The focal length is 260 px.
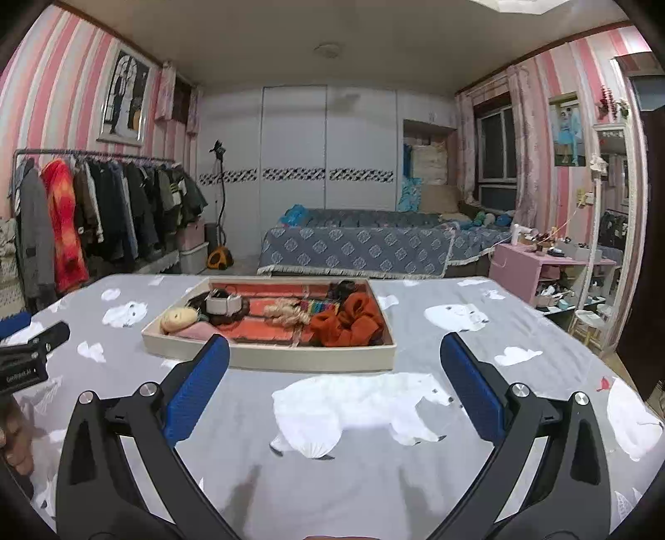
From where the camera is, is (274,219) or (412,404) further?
(274,219)

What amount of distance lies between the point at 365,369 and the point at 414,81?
3.996 m

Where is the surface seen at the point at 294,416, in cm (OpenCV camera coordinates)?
(-3.5, 14.2, 20.9)

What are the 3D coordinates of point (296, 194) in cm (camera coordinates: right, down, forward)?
(-49.8, -97.9, 346.5)

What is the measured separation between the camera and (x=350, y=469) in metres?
0.150

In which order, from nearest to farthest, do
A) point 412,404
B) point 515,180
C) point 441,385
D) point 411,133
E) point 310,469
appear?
point 310,469, point 412,404, point 441,385, point 515,180, point 411,133

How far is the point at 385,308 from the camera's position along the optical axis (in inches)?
16.76

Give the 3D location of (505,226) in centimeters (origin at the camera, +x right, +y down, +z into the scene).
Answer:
(187.2, -40.9, 229.9)

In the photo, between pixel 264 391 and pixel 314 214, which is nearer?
pixel 264 391

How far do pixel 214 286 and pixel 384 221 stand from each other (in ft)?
9.236

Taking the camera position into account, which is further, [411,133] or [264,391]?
[411,133]

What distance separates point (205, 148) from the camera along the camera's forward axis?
3.180 m

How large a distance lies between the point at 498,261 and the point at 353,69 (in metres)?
3.009

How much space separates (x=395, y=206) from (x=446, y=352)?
3.670m

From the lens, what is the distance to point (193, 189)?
2.325 meters

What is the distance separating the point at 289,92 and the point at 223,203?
1.857 metres

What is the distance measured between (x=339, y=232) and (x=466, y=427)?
1469 mm

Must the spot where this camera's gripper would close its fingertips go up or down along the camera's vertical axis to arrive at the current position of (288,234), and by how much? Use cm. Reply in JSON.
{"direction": "up", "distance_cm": 22.6}

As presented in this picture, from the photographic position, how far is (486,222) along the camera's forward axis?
2609mm

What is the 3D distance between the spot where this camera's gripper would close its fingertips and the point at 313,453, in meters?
0.124

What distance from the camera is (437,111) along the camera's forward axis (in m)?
3.120

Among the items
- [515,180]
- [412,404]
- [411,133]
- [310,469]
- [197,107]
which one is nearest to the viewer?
[310,469]

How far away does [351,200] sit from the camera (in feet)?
11.546

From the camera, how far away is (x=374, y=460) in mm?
158

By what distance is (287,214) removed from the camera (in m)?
2.893

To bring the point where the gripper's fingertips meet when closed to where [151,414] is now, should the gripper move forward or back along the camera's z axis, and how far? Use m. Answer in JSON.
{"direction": "back", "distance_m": 0.081}

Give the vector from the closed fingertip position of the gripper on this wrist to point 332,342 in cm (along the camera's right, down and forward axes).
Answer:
(-0.1, 6.4, 19.0)
